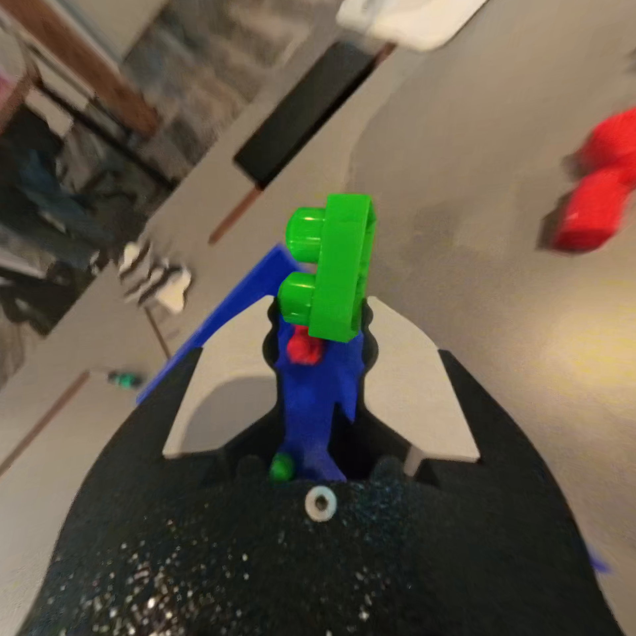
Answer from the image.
How much more remote from the camera is the red block @ 302,347 than the green two-stud block @ 339,268? No need to be exact.
About 6 in.

what depth is the small green block @ 282,466 at
No need to be exact.
About 11 in.

For this image, is the blue bin @ 240,299 less than 20 in away from the camera? True or false?
True.

How far is the point at 209,416 from me, looking through this camera? No need to be exact.
About 3 in.

